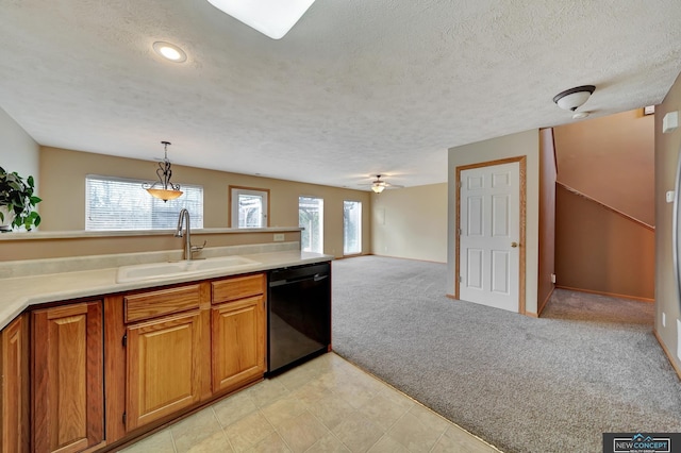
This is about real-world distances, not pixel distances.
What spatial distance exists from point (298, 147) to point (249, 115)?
1.15m

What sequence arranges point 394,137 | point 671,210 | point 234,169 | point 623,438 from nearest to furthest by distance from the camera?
point 623,438 < point 671,210 < point 394,137 < point 234,169

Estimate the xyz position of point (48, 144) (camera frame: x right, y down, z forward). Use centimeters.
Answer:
(-418, -118, 355)

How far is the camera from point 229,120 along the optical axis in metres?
2.78

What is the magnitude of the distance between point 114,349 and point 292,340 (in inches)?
42.3

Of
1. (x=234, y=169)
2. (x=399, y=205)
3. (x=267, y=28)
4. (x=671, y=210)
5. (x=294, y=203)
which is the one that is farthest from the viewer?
(x=399, y=205)

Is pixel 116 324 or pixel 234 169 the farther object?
pixel 234 169

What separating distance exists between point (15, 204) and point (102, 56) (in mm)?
1403

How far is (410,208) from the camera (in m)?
7.60

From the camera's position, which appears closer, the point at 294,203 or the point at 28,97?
the point at 28,97

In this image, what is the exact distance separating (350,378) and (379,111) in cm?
245

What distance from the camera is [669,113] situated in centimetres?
203

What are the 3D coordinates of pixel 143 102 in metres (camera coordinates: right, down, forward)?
(-1.86, -1.17, 2.34)

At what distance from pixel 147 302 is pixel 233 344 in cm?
60

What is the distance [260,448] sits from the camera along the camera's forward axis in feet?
4.30

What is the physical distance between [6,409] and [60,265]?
2.75 feet

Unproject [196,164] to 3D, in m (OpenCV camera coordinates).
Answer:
(-2.76, -1.19, 4.75)

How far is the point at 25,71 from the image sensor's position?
1834 millimetres

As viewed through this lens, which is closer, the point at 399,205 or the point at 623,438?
the point at 623,438

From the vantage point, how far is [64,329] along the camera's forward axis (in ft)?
3.78

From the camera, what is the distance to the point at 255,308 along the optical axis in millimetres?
1764

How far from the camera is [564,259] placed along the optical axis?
14.4 feet

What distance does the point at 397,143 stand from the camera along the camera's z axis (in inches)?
141
